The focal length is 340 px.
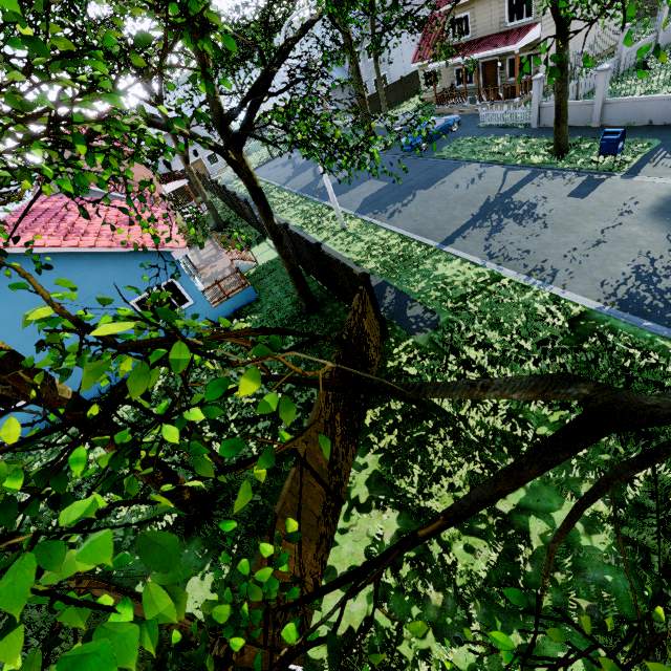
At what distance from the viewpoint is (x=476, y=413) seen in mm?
8258

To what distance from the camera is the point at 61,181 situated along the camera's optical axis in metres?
3.06

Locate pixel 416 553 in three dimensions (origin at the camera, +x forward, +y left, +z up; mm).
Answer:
(6527, -1581, -4233)

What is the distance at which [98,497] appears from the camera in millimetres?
1823

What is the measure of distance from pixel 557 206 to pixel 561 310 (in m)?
6.29

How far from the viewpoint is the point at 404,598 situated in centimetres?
609

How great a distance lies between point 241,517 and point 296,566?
2943 mm

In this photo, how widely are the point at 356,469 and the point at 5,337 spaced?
1354cm

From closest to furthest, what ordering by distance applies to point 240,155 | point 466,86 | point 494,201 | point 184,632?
point 184,632 → point 240,155 → point 494,201 → point 466,86

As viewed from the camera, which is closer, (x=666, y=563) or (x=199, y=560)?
(x=666, y=563)

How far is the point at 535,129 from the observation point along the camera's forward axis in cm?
1903

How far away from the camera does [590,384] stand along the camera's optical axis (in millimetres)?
1784

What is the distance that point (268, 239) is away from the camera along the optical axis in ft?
69.9

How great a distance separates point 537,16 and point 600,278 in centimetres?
2053

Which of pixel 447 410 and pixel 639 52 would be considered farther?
pixel 447 410

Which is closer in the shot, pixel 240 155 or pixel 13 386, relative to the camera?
pixel 13 386

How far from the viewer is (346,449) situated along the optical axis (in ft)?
26.3

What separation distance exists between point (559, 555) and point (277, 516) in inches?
192

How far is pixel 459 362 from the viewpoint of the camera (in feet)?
31.2

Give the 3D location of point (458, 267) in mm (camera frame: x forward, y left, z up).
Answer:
(12711, -4667, 2562)

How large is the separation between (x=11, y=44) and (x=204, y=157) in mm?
46632

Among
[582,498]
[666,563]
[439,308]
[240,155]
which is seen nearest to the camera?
[582,498]

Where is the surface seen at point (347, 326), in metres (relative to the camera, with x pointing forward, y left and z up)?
(8.38, -0.30, 0.22)
